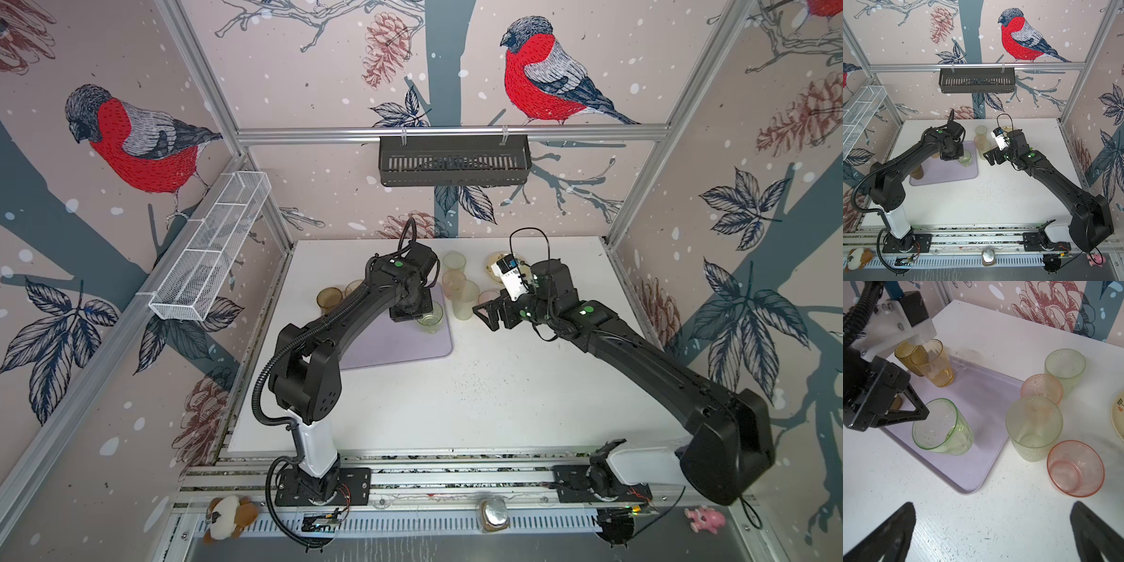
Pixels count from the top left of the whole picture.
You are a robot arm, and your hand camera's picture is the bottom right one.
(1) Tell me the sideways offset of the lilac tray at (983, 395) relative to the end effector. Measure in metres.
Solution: Left by 0.022 metres.
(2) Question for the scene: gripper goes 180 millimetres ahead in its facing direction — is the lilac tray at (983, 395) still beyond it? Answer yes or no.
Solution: Yes.
